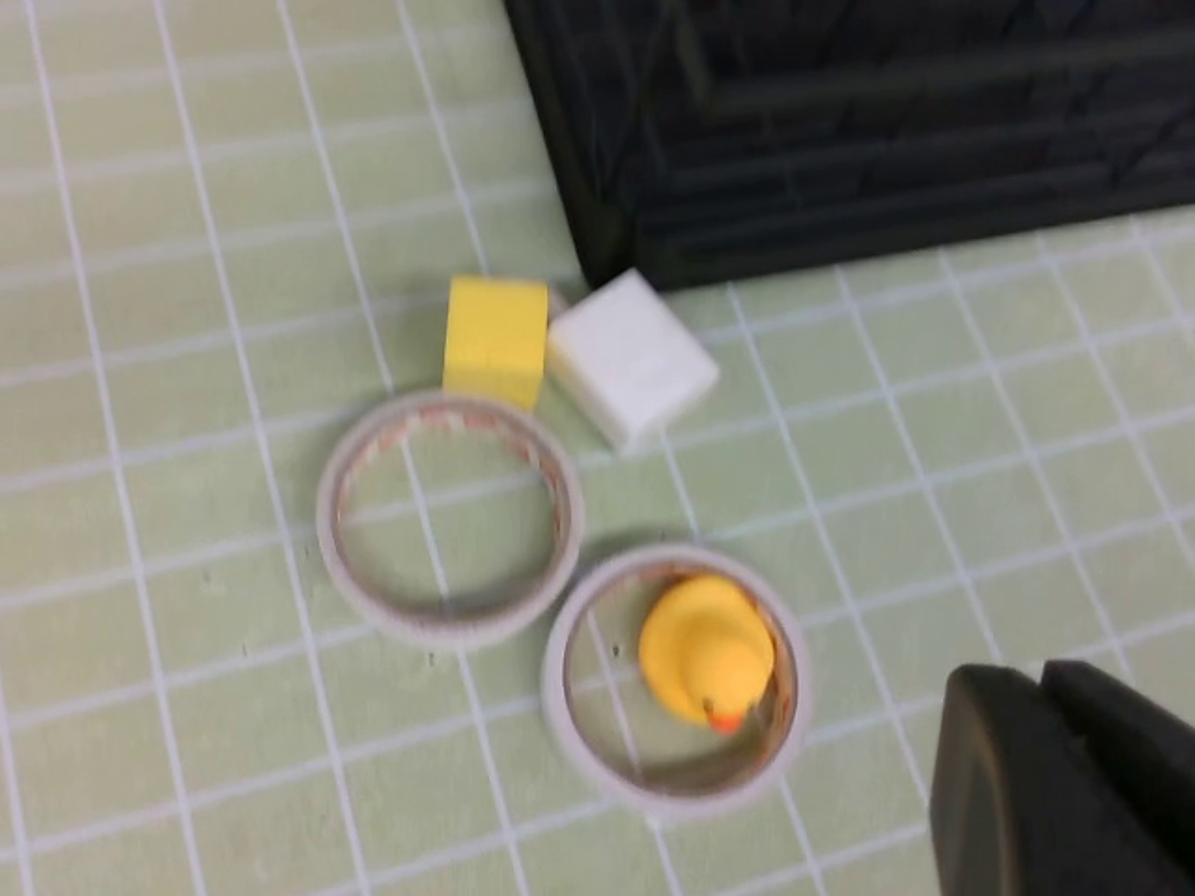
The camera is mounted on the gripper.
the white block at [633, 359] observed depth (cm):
41.9
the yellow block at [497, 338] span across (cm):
3.7
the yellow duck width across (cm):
5.0
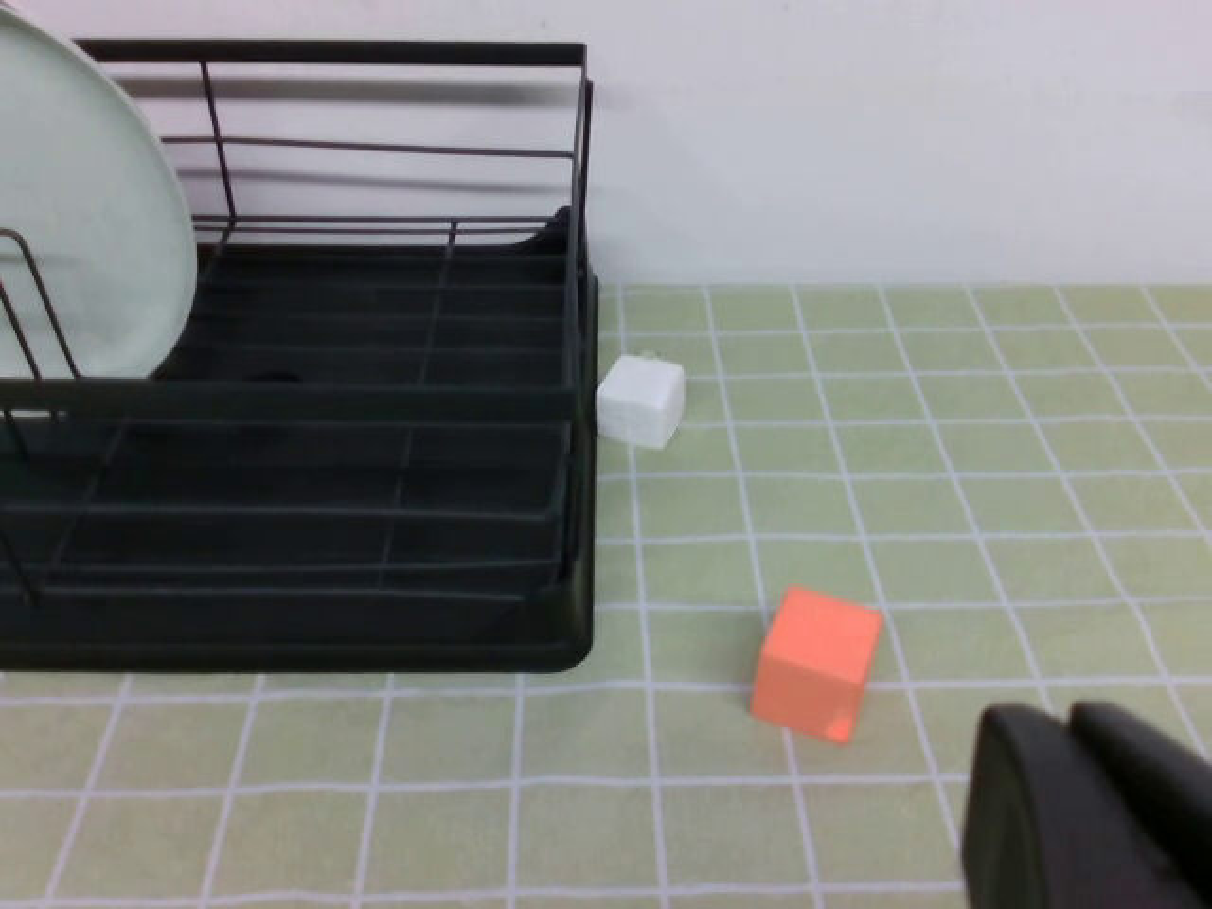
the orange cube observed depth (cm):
42.0
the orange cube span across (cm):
3.9
